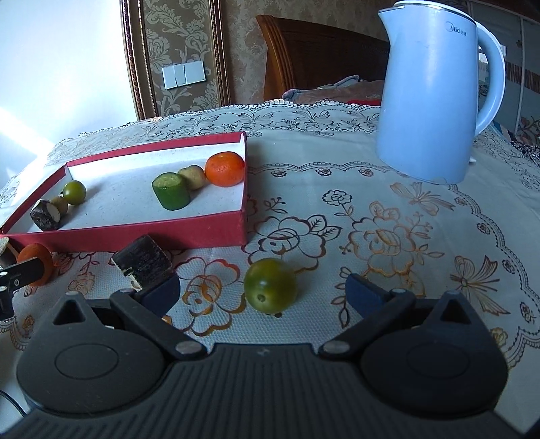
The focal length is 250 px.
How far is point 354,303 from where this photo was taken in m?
0.11

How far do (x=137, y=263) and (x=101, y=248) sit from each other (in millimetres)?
76

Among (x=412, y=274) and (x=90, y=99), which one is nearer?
(x=412, y=274)

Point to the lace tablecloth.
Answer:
(388, 236)

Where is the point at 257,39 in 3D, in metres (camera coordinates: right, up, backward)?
(-0.019, 0.844, -1.006)

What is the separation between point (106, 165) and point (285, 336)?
35.7 centimetres

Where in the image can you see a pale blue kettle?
(435,91)

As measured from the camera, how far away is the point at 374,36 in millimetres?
1613

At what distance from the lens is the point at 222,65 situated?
3.018ft

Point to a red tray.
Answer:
[135, 236]

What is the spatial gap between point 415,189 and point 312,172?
0.406ft

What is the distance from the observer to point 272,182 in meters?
0.27

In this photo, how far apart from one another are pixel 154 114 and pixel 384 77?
5.974 ft

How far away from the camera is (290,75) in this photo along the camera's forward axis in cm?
105.5

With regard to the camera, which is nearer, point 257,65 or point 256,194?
point 256,194

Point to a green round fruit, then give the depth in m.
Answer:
(270, 285), 0.136 m

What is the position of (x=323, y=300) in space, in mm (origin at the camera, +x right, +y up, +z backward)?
(40, -56, -153)

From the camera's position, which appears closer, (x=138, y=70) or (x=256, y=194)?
(x=256, y=194)

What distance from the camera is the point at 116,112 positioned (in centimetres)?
76.4

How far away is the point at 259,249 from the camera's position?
0.20 meters

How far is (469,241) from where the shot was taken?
0.17m
